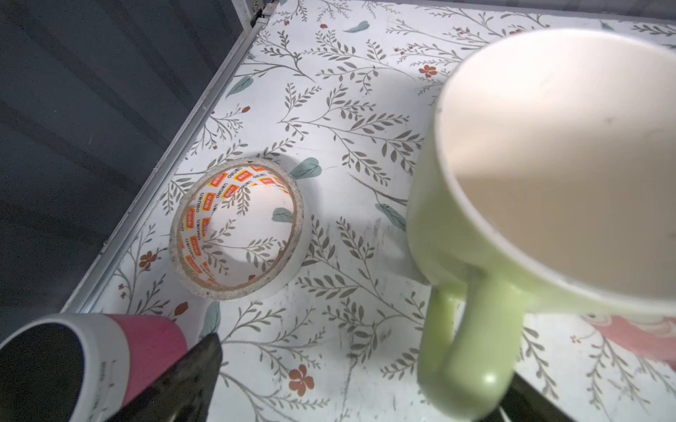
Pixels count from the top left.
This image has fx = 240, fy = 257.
Lining up the fingers on the pink-and-white cylinder means moving them 10.0 cm to the left and 1.4 cm down.
Distance from the claw tips to the tape roll is estimated at 11.8 cm.
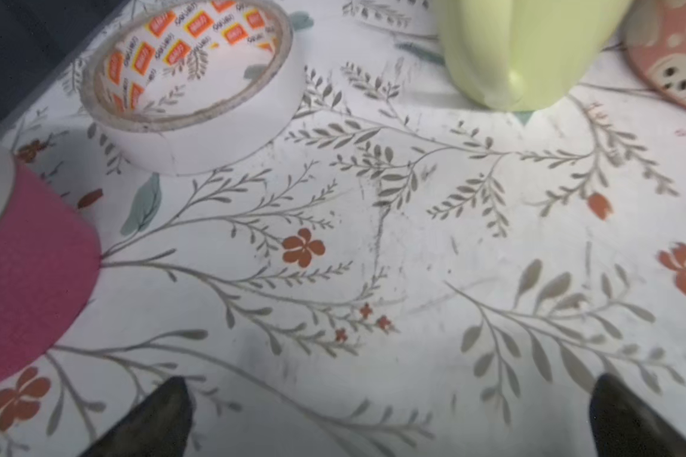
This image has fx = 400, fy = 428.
Lining up the fingers on the tape roll means moving them 9.6 cm to the left and 3.6 cm up.
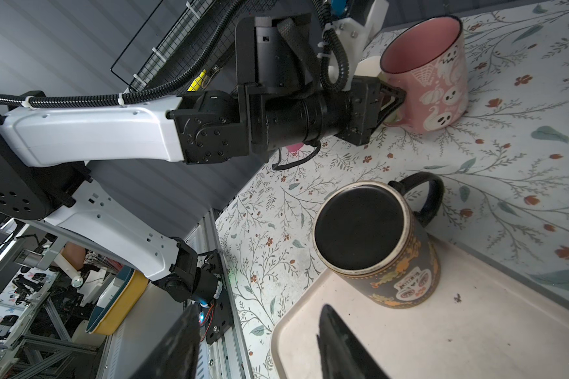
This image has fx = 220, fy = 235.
Lining up the fingers on the pink mug means moving them 22.8 cm to the right and 7.4 cm up.
